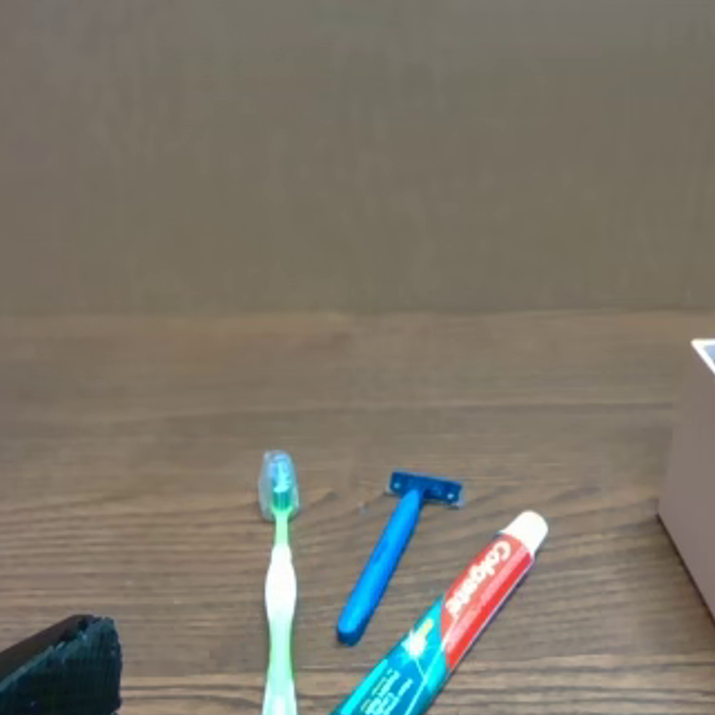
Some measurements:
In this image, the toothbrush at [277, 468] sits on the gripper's left.
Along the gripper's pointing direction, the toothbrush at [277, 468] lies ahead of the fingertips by 25.4 cm.
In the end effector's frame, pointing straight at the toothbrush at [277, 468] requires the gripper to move down.
